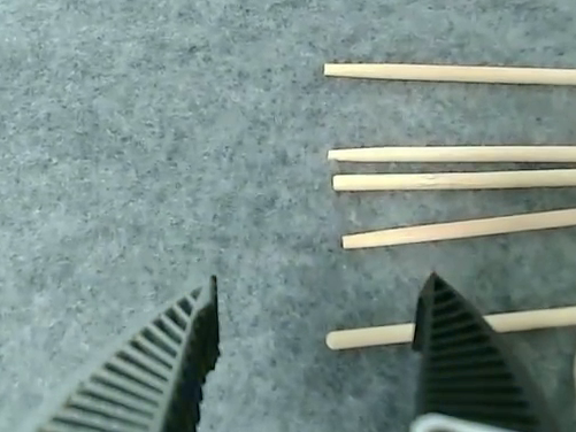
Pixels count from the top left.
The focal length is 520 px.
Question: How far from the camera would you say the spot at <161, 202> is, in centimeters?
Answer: 16.3 centimeters

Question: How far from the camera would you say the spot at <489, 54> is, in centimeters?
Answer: 17.6 centimeters

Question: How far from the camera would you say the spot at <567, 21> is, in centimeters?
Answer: 17.9 centimeters

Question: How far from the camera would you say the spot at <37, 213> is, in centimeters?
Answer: 16.1 centimeters

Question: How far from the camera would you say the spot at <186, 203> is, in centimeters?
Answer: 16.3 centimeters

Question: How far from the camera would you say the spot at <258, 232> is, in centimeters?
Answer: 16.2 centimeters

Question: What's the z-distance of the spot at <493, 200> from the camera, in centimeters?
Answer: 16.6 centimeters

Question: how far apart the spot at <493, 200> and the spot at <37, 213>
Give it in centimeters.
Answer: 14.2 centimeters

